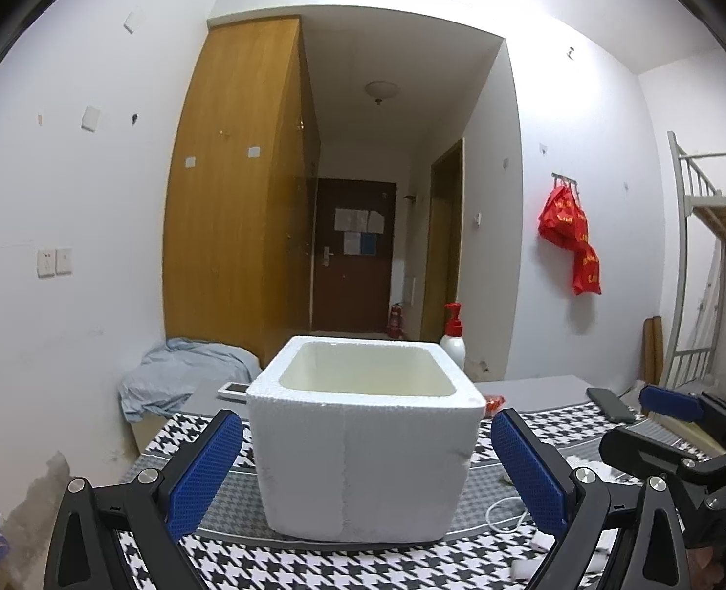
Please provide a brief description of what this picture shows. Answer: The picture shows a robotic gripper with blue-padded fingers before an open white foam box on a houndstooth-patterned cloth, in a room with a tall wooden cabinet, a dark door and a metal bunk bed frame.
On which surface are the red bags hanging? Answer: On the white wall
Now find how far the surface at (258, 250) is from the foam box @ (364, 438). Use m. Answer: 1.33 m
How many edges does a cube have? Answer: Twelve edges
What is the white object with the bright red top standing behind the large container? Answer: A pump bottle
